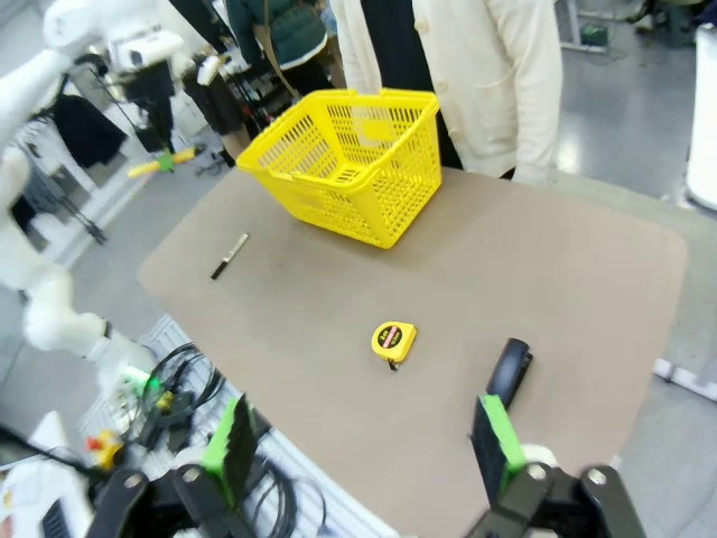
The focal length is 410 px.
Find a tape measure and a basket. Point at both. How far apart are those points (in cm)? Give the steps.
Tape measure: at (392, 339), depth ≈ 58.5 cm
Basket: at (347, 157), depth ≈ 89.2 cm
Offset across the image ≈ 36.9 cm
Depth offset = 89.2 - 58.5 = 30.7 cm
Total distance = √(offset across the image² + depth offset²) = √(36.9² + 30.7²) = 48.0 cm
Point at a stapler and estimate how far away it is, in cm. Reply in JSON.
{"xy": [510, 370], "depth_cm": 45.3}
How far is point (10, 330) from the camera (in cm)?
304.3
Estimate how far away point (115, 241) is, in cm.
347.3
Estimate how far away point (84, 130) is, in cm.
285.8
